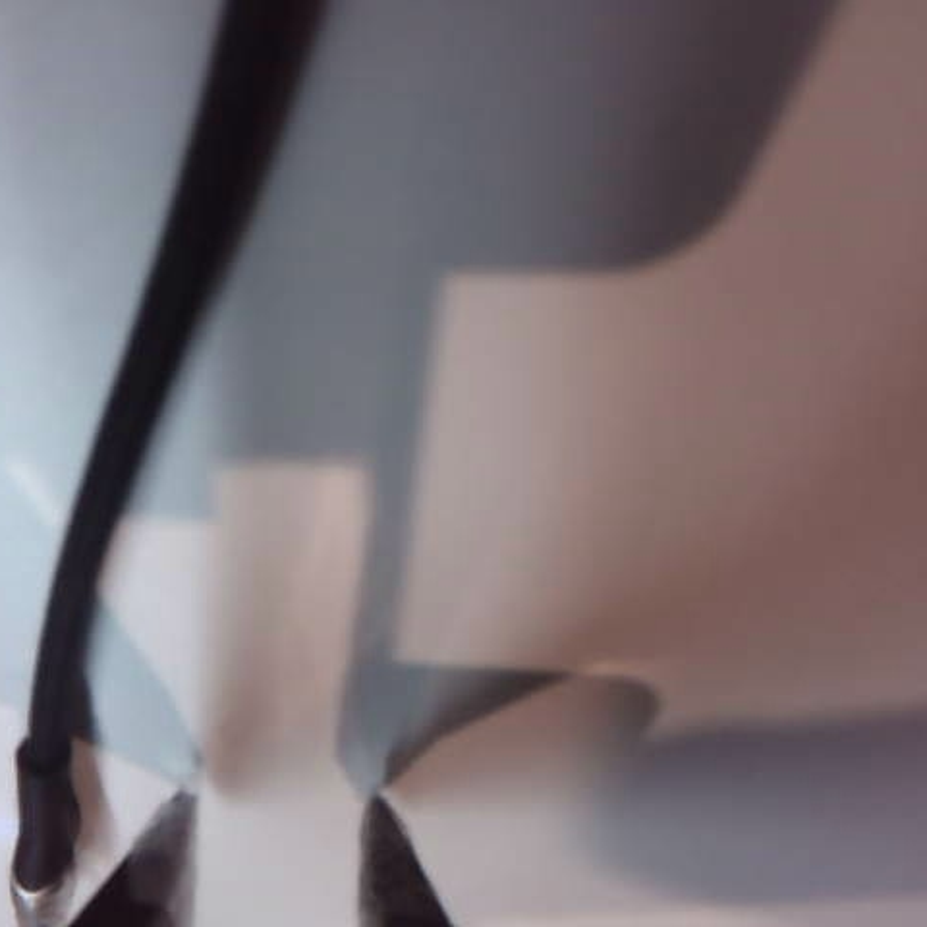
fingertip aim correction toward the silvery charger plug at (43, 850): 3 cm left, 2 cm down
